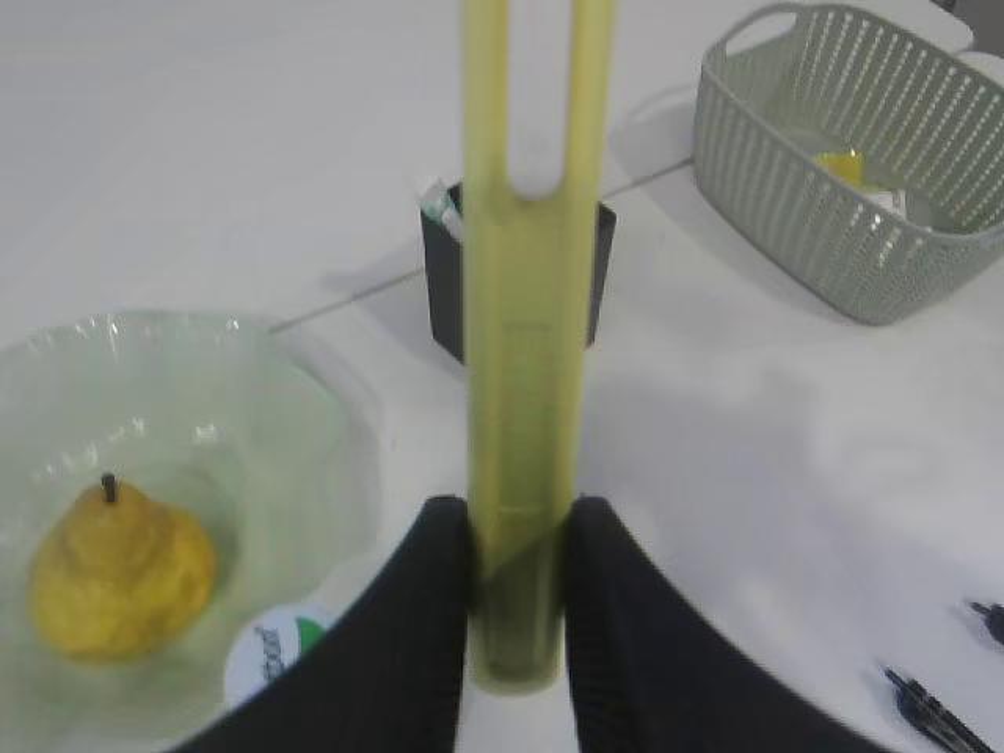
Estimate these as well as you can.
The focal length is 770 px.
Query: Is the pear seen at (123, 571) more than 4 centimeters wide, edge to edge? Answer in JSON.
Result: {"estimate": true}
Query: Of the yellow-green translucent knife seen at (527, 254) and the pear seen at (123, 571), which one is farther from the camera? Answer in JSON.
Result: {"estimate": "pear"}
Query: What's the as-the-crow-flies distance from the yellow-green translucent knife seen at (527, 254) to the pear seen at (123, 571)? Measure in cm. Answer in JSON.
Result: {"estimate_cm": 29.5}
